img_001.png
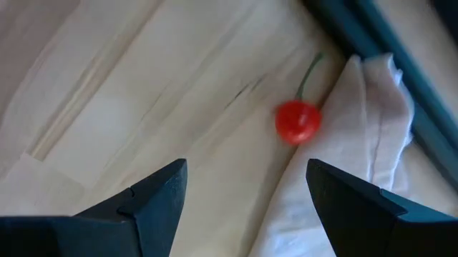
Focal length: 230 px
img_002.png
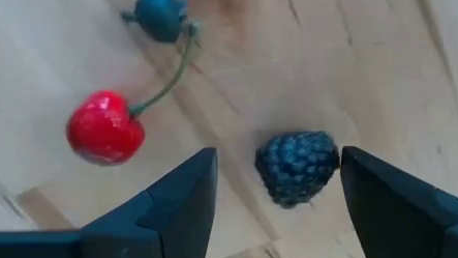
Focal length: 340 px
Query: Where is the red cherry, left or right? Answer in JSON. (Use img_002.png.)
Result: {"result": "left"}
